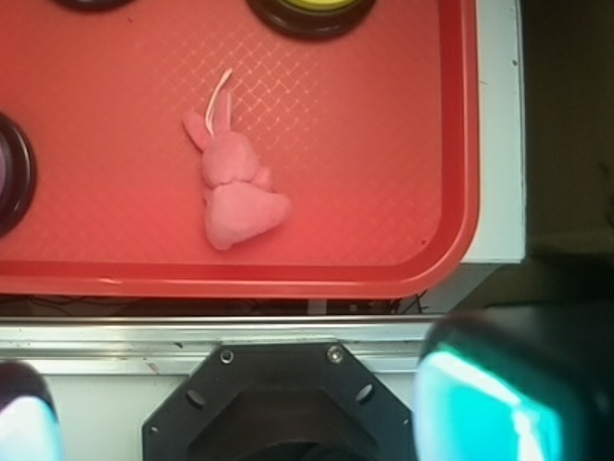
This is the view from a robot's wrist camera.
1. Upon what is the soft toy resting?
On the red tray.
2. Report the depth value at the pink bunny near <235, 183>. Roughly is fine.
0.26 metres
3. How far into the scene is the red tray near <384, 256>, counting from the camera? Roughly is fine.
0.31 metres
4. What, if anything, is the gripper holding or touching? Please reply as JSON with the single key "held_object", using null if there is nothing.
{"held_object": null}
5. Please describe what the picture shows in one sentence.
A pink plush bunny lies on a red tray alongside several partly visible round objects with black rims, with parts of a dark gripper in the foreground.
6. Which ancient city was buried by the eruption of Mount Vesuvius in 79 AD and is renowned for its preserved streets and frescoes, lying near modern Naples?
The city was Pompeii.
